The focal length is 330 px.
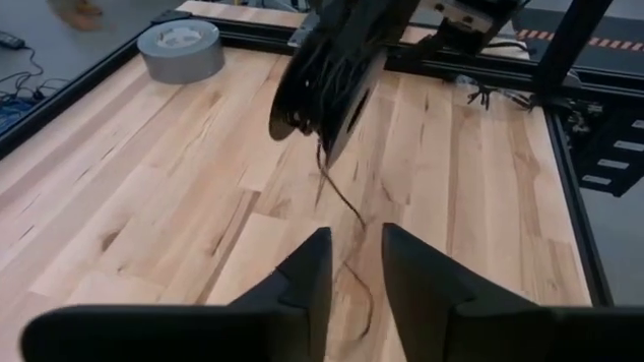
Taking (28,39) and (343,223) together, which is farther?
(28,39)

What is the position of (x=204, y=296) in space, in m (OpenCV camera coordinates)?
(-0.115, 0.113, 0.320)

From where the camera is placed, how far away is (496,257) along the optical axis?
1.146ft

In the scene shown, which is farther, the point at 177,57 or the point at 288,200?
the point at 177,57

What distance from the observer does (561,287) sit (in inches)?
12.88

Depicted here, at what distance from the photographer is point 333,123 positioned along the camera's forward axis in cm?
15.9

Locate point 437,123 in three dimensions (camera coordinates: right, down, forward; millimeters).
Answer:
(173, -86, 494)

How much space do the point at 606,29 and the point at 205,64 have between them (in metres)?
2.787

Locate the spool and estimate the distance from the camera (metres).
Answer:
(326, 84), 0.158 metres

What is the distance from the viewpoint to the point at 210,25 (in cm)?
58.6

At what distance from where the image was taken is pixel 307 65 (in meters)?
0.154

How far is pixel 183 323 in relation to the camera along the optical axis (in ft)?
0.113

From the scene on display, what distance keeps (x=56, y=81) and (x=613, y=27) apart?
3.503m

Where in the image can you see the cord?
(349,206)

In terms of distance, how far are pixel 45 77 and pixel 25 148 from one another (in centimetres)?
188.1

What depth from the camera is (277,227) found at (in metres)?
0.373

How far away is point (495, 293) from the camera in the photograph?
62 millimetres

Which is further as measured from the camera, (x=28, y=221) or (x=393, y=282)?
(x=28, y=221)

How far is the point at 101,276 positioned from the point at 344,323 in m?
0.251
